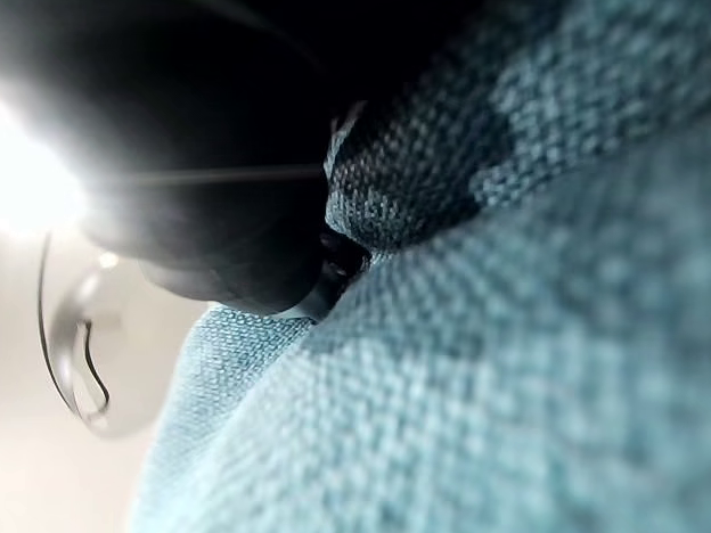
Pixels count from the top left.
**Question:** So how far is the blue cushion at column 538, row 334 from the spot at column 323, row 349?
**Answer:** About 4.0 cm.

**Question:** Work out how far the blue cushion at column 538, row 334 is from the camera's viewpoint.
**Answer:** I'd say 4.7 cm.

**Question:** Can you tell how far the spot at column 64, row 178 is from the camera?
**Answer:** It's about 5.2 cm away.

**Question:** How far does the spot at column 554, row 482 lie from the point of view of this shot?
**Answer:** Approximately 4.2 cm.

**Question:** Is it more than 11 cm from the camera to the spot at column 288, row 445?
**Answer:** Nope.

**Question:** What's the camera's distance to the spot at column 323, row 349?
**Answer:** It's roughly 7.1 cm from the lens.

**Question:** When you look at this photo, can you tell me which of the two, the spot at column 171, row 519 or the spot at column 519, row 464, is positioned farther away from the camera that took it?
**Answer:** The spot at column 171, row 519 is further away.

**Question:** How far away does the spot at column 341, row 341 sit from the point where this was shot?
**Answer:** I'd say 6.8 cm.

